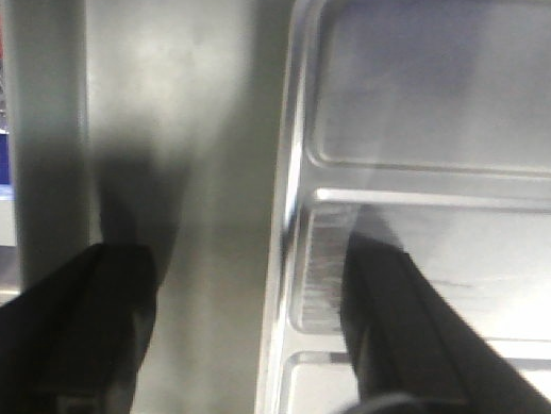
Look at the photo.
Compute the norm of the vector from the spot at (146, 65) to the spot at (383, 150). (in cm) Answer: 5.6 cm
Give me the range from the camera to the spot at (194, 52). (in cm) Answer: 11.1 cm
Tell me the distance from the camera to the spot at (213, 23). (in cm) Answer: 10.9 cm
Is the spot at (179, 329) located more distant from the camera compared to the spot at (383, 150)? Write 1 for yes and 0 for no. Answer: 1
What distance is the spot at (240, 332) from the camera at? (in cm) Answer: 14.2 cm
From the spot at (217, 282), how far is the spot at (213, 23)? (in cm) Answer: 6.4 cm
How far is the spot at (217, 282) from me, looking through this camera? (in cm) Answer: 13.5 cm
